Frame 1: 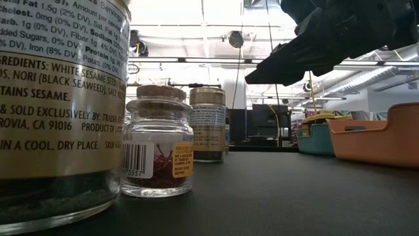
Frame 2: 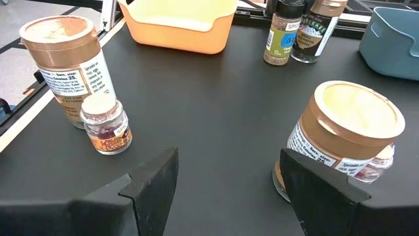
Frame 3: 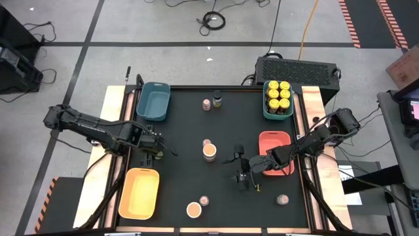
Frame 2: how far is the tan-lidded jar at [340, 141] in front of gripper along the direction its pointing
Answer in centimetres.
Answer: 2.7
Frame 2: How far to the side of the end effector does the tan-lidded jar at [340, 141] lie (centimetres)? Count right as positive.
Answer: 7.4
